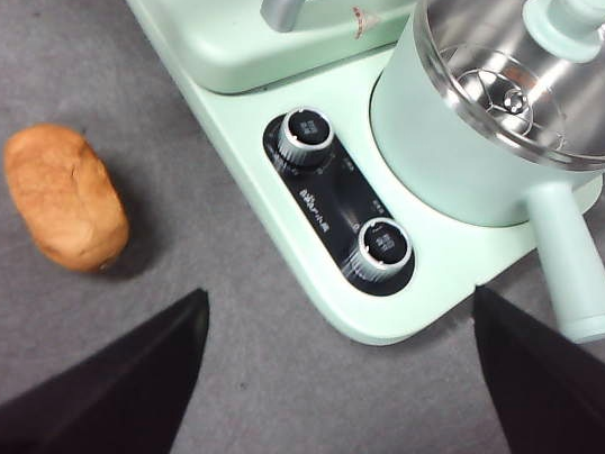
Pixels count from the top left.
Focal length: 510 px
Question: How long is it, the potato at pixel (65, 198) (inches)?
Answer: 3.7 inches

